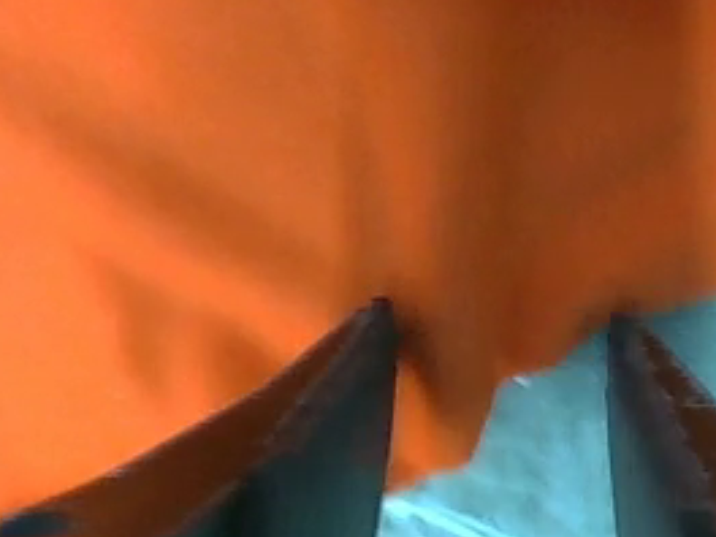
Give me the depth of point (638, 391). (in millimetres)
Close to 112 millimetres.
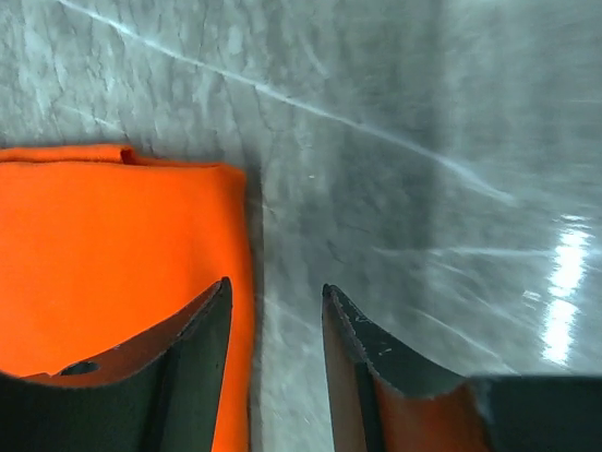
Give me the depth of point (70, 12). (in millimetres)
Close to 187 millimetres.
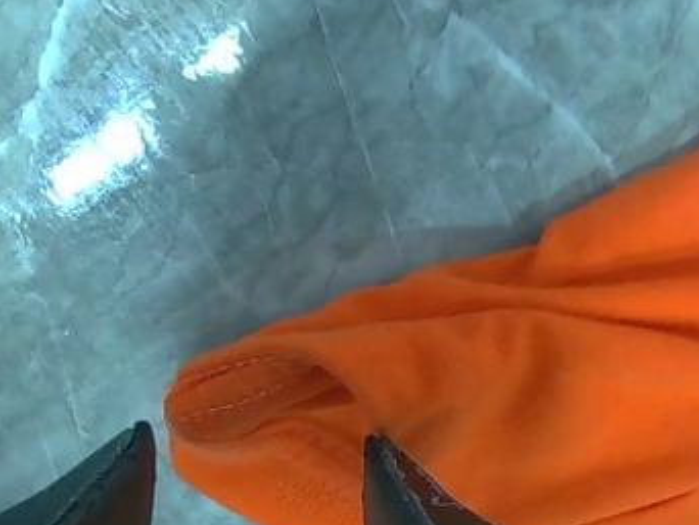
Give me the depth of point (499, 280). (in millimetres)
Close to 166 millimetres.
